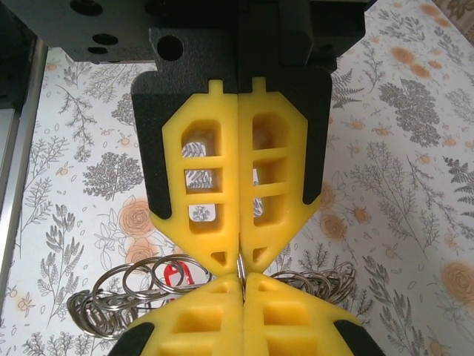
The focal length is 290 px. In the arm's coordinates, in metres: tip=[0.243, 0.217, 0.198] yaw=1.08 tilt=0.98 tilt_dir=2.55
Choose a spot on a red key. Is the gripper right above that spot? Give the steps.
Red key: pixel (186, 274)
Where the gripper would land: (212, 325)
Gap right in the image ≈ -0.025 m
Gap up in the image ≈ 0.043 m
Image right, in the arm's axes = (cos(yaw), sin(yaw)) = (cos(1.08), sin(1.08)) = (0.471, 0.882)
Image up, in the arm's axes = (-sin(yaw), cos(yaw)) = (-0.882, 0.471)
Move = gap right × image right + gap up × image up = -0.025 × (0.471, 0.882) + 0.043 × (-0.882, 0.471) = (-0.050, -0.002) m
Goal = tip + move = (0.243, 0.217) + (-0.050, -0.002) = (0.193, 0.215) m
Length of the move = √((-0.050)² + (-0.002)²) = 0.050 m
Lined up (within 0.02 m)? 0.050 ≥ 0.02, so no
